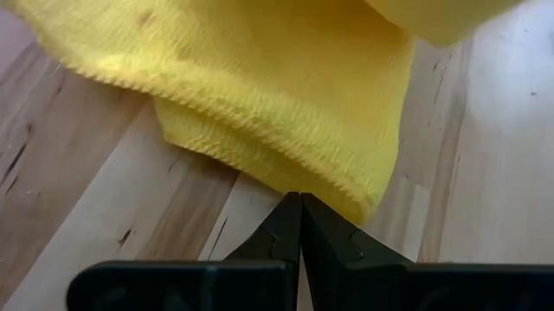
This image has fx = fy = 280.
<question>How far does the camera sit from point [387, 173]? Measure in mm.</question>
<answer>117mm</answer>
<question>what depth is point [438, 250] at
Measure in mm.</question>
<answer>131mm</answer>
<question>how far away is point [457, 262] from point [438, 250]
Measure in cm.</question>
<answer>1.2cm</answer>
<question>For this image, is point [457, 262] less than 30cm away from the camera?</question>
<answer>Yes</answer>
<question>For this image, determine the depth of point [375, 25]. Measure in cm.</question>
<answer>13.3cm</answer>
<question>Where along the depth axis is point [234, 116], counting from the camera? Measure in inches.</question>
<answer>3.8in</answer>
